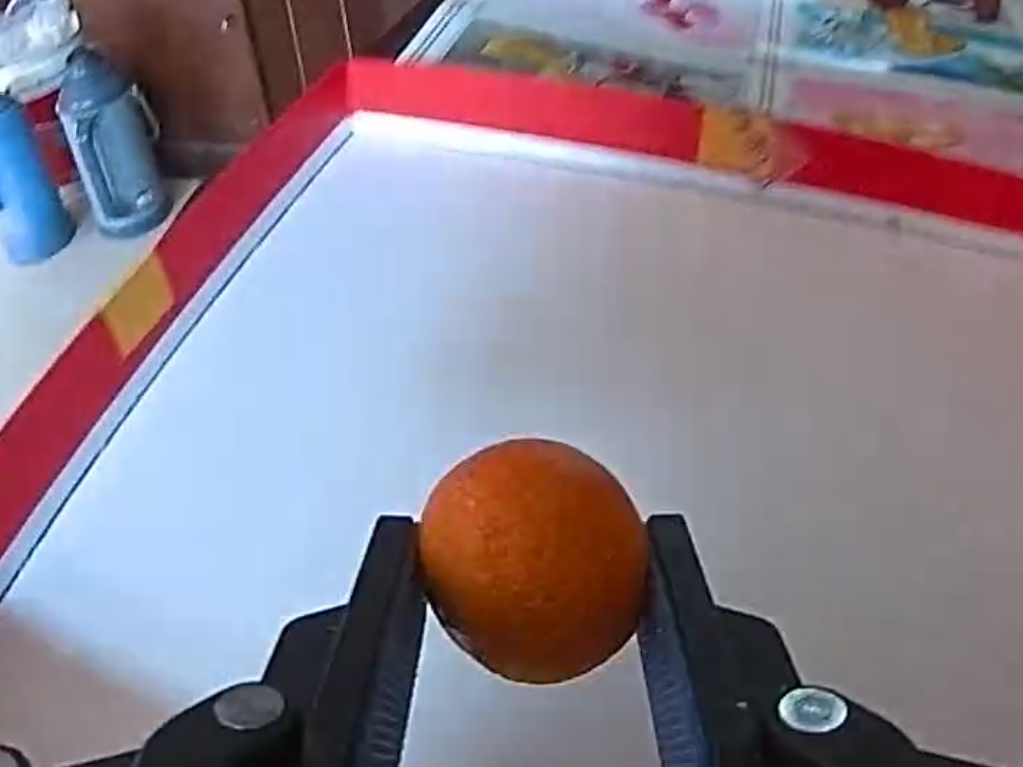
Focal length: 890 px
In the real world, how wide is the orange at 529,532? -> Best guess: 2.8 cm.
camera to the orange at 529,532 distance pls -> Looks like 10.4 cm.
